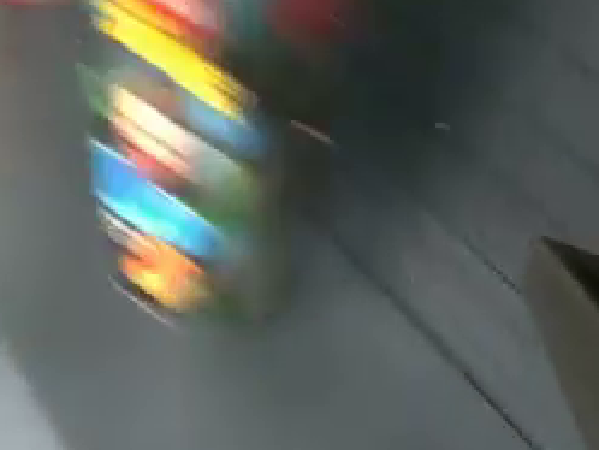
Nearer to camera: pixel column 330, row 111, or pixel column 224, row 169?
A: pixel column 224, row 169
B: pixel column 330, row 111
A

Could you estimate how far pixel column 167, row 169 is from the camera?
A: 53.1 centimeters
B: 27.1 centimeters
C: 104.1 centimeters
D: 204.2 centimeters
B

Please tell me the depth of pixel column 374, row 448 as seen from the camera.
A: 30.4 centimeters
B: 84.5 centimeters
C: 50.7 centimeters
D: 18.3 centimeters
A

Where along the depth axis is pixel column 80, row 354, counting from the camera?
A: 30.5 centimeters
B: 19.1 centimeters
A

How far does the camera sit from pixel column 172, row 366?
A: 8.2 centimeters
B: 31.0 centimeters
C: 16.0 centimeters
B

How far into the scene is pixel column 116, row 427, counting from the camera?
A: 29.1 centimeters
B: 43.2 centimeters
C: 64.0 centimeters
A

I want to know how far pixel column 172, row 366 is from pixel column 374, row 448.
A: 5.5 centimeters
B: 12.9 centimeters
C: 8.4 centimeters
C

